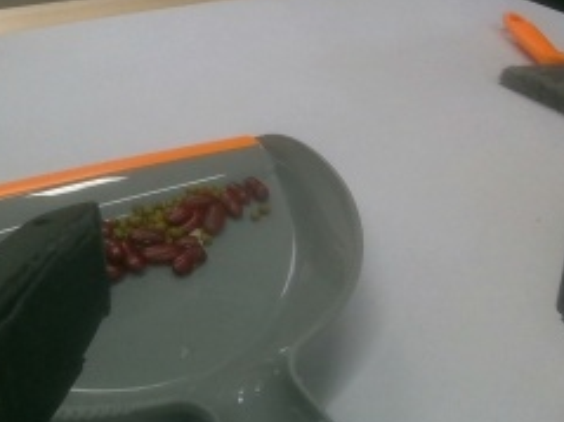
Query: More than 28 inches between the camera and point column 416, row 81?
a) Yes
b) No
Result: b
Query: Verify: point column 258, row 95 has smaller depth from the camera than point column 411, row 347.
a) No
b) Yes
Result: a
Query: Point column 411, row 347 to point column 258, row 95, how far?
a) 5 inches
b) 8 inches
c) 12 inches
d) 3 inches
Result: b
